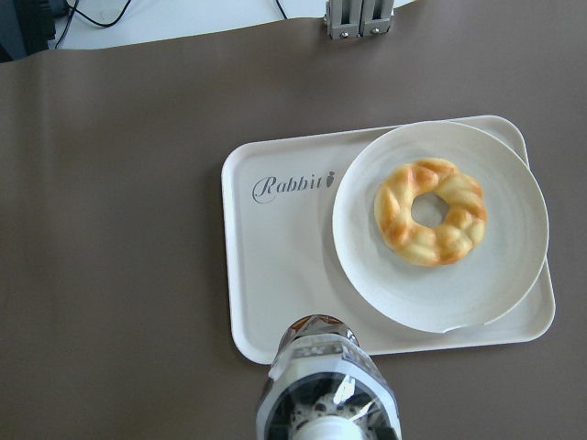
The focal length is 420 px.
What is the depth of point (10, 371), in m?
0.44
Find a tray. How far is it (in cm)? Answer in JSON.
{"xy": [280, 183], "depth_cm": 44.7}
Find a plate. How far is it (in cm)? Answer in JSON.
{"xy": [470, 292], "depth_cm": 40.9}
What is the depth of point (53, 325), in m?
0.44
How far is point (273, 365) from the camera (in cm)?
21.6
